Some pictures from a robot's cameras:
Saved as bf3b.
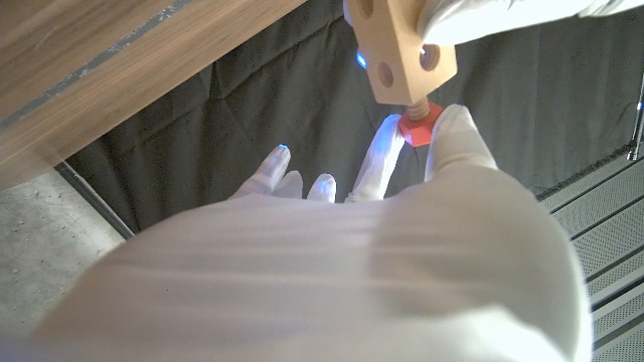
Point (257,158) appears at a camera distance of 0.552 metres.
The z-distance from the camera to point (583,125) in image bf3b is 0.703 metres.
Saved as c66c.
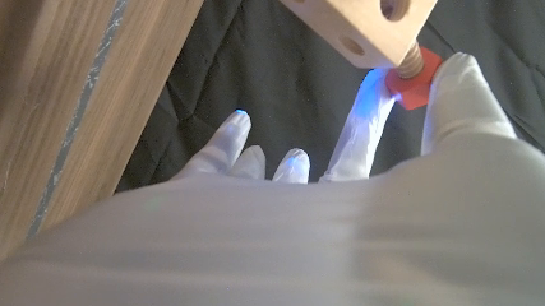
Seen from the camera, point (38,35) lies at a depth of 0.183 metres.
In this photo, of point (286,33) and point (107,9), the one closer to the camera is point (107,9).
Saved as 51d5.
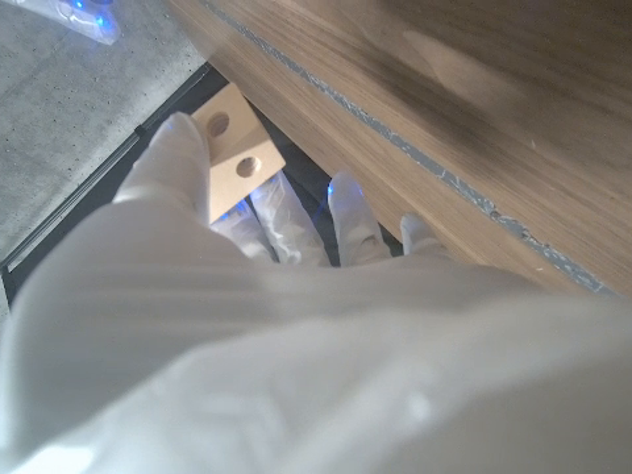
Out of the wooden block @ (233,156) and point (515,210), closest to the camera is the wooden block @ (233,156).
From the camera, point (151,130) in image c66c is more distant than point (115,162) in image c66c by 0.073 metres.
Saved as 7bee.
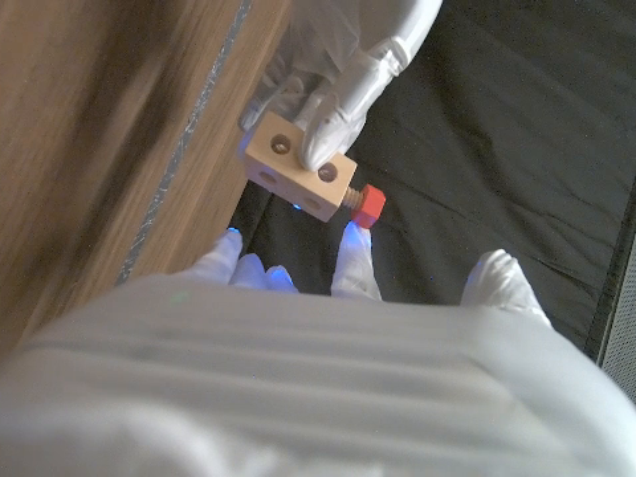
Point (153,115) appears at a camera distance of 0.265 metres.
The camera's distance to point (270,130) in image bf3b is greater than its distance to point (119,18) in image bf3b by 0.337 metres.
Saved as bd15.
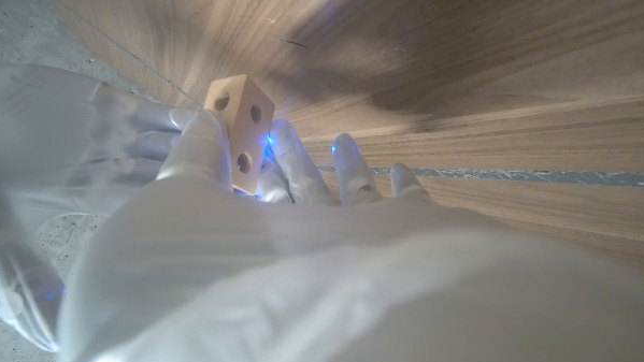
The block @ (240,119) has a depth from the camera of 0.123 metres.
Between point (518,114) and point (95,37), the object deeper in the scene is point (95,37).
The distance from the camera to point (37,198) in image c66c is 0.288 metres.
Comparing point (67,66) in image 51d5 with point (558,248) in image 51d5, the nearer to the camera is point (558,248) in image 51d5.
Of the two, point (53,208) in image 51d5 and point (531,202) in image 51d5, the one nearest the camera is point (531,202) in image 51d5.
